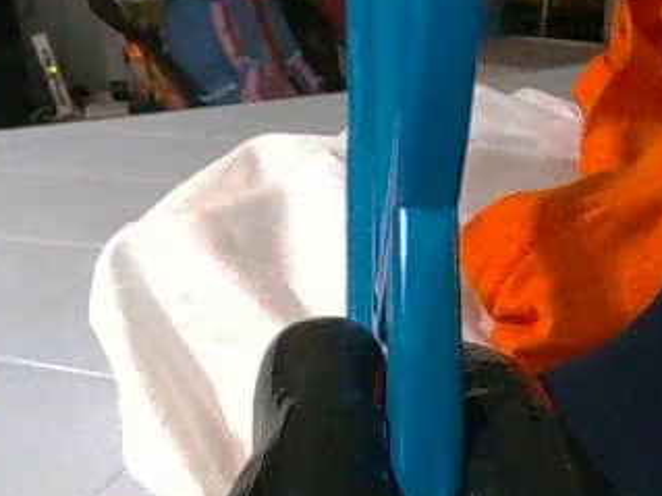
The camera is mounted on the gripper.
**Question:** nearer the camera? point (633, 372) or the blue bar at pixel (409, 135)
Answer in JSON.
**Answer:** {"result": "blue bar at pixel (409, 135)"}

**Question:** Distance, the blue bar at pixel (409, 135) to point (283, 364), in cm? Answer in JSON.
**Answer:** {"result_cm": 2.6}

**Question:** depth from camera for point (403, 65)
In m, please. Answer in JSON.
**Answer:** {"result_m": 0.070}

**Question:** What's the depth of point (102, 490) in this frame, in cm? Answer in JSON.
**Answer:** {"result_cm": 24.6}

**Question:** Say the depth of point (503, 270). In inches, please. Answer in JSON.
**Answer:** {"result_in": 8.9}

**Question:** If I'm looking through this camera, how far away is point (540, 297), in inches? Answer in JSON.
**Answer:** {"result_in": 8.5}

